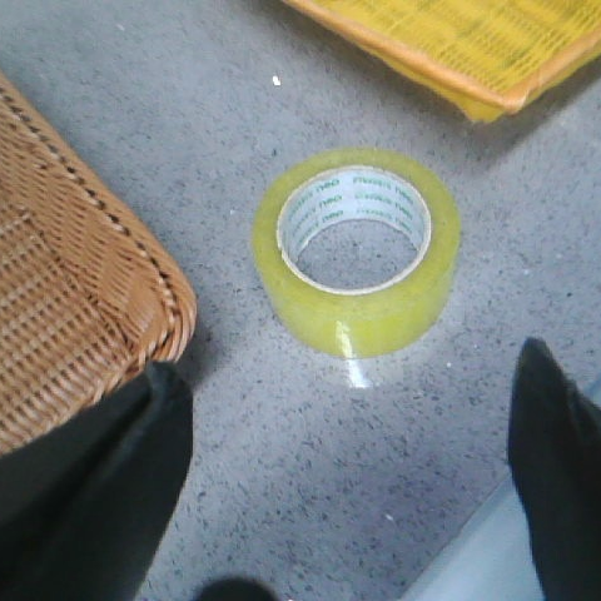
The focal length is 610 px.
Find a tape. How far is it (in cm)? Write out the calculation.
Pixel: (347, 184)
Opposite edges: (356, 148), (356, 357)
Size in pixels = 357 - 148 = 209 px
True size ~ 11.8 cm
Distance = focal length * true size / size in pixels = 610 * 11.8 / 209 = 34.4 cm
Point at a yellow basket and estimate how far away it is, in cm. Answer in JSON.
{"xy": [490, 55], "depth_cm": 43.2}
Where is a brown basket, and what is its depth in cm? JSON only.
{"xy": [75, 297], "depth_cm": 34.6}
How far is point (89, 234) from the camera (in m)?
0.331
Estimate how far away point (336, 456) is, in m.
0.309
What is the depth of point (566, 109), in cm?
41.8
